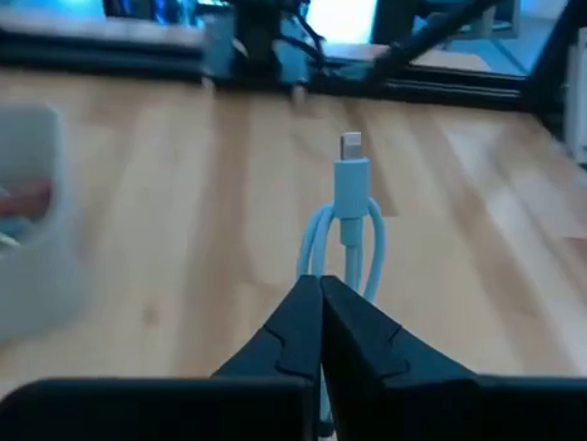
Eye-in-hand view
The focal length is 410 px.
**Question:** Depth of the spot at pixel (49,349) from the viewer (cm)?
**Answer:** 23.5 cm

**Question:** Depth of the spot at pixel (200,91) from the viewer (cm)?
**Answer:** 47.8 cm

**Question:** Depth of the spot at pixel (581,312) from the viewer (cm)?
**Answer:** 30.4 cm

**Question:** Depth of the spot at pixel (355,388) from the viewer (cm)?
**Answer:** 7.1 cm

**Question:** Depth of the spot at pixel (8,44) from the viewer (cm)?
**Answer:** 47.9 cm

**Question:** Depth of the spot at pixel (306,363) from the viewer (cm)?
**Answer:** 6.2 cm

